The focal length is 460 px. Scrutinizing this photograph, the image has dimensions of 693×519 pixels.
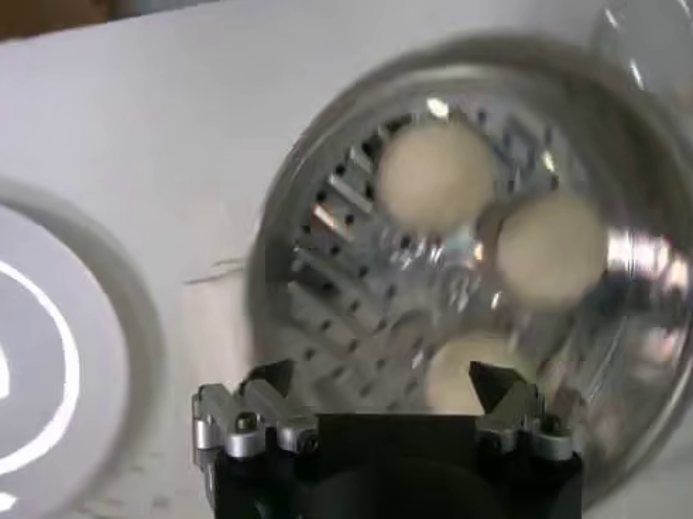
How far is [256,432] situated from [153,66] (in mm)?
393

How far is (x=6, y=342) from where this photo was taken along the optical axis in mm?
434

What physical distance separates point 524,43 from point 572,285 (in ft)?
0.515

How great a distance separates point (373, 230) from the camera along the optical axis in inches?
12.79

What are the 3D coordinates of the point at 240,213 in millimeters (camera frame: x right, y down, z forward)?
(-102, -44, 452)

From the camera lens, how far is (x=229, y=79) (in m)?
0.438

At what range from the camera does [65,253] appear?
41.2 centimetres

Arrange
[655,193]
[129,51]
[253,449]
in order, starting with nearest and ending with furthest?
[253,449], [655,193], [129,51]

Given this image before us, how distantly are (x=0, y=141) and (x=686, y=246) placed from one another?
555 mm

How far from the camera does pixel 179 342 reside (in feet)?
1.506

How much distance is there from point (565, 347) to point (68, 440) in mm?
459

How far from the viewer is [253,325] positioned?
24.7cm

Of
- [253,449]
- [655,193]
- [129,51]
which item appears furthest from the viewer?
[129,51]

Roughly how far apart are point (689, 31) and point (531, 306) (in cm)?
39.8

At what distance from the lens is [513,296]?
34.1 centimetres

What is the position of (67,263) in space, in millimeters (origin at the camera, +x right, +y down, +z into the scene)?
(-248, 3, 416)

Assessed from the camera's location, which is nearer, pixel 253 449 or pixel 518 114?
pixel 253 449

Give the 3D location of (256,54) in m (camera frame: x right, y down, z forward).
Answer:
(-0.085, -0.194, 0.438)

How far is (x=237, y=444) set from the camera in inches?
5.55

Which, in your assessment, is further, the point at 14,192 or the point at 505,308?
the point at 14,192

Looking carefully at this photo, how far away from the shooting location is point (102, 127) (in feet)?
1.400

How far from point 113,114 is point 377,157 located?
0.267 metres

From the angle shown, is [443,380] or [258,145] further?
[258,145]
